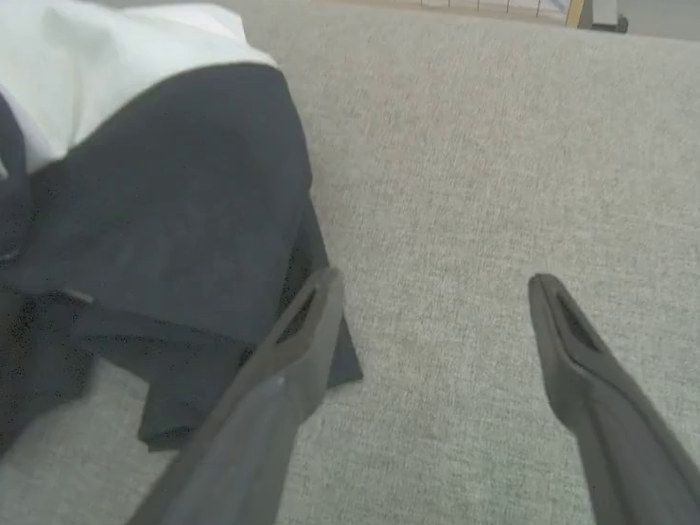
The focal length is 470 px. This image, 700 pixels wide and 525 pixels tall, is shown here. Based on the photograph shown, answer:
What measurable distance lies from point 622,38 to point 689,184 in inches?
4.72

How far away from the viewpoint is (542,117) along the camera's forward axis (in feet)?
0.711

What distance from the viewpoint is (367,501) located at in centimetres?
14.5

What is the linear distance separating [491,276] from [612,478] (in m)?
0.115

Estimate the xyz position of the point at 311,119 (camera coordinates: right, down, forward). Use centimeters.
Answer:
(-1.9, -7.1, 23.2)

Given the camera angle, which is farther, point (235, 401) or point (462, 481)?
point (462, 481)

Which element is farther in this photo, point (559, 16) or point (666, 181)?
point (559, 16)

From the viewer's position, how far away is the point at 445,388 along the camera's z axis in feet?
0.514

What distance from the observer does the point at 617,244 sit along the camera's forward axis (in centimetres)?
17.6

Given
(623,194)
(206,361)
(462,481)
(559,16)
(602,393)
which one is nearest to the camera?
(602,393)

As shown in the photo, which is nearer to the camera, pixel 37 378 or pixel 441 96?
pixel 37 378

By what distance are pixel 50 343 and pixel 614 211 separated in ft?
0.731

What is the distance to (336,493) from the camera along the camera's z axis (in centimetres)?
14.8

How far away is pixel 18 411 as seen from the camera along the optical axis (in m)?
0.174

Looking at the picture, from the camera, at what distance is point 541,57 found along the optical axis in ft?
0.804

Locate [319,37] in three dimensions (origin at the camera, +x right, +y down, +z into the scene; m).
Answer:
(-0.018, -0.134, 0.275)

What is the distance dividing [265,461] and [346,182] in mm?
150

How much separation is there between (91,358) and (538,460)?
161mm

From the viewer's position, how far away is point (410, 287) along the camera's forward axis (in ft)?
0.581

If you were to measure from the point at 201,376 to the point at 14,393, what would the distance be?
65 millimetres

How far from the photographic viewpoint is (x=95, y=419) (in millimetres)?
173

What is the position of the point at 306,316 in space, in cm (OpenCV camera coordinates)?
(-0.8, 1.1, 9.4)

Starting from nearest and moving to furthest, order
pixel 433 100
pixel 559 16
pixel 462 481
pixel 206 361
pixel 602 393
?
pixel 602 393 → pixel 462 481 → pixel 206 361 → pixel 433 100 → pixel 559 16
